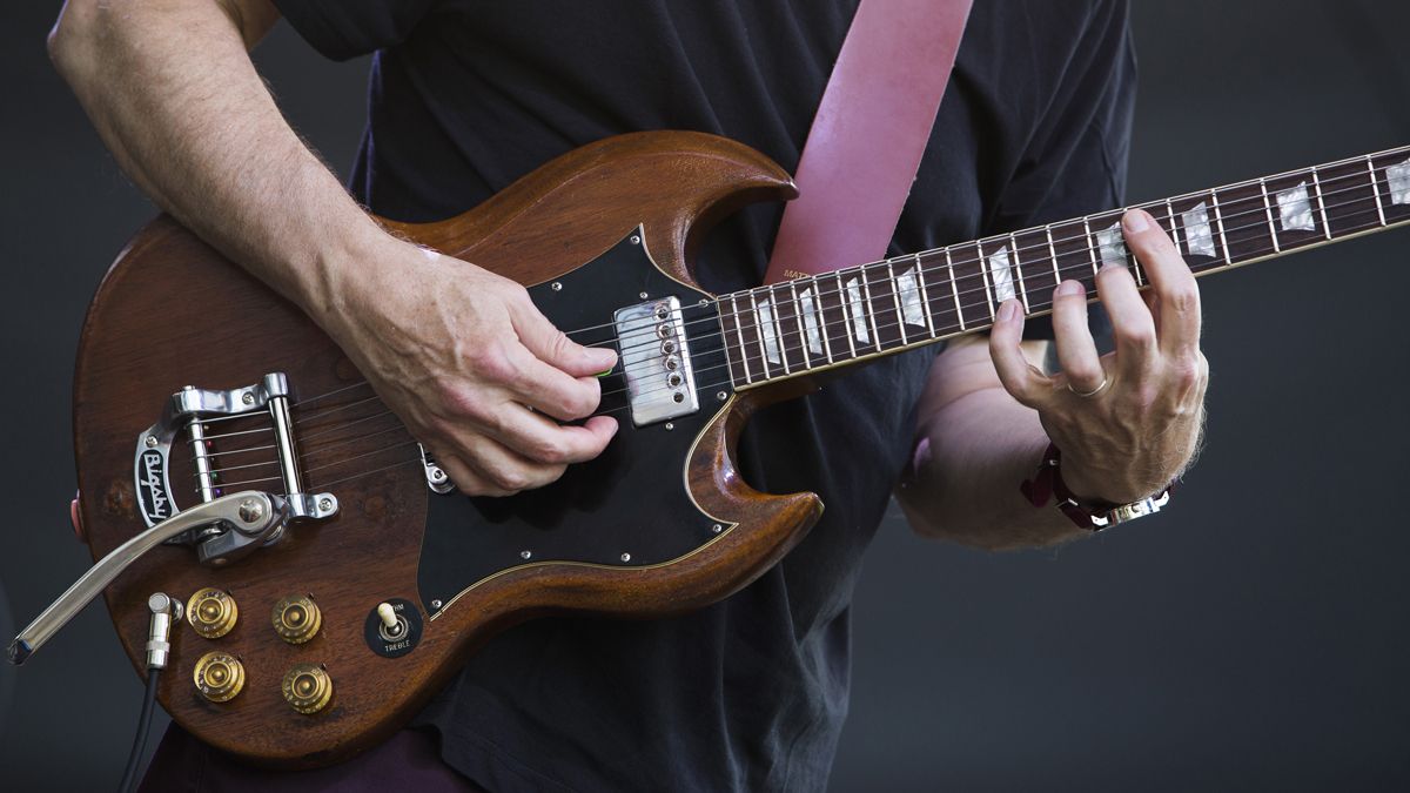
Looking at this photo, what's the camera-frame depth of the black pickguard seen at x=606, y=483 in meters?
1.091 meters.
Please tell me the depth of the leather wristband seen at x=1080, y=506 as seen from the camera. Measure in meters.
1.183 meters.
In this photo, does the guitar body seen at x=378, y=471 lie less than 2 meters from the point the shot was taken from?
Yes.
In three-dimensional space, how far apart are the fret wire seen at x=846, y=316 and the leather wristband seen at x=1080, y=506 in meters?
0.191 meters.
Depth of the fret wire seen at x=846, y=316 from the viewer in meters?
1.111 meters.
